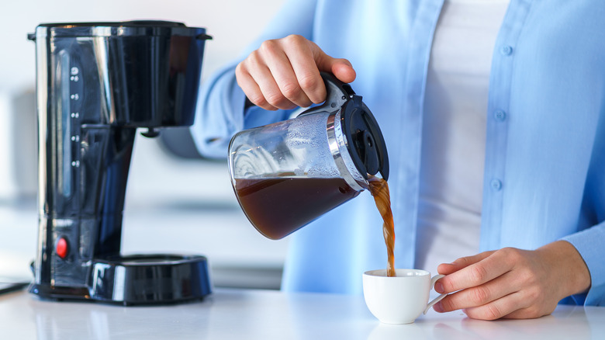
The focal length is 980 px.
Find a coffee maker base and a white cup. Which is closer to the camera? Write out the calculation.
Coffee maker base: pixel (138, 280), depth: about 106.3 cm
White cup: pixel (399, 294), depth: about 95.4 cm
Depths: 95.4 < 106.3
Closer to the camera: white cup
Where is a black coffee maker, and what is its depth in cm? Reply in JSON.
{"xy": [100, 154], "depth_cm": 109.1}
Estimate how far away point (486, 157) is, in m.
1.162
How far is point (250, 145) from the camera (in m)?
0.971
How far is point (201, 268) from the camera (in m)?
1.102
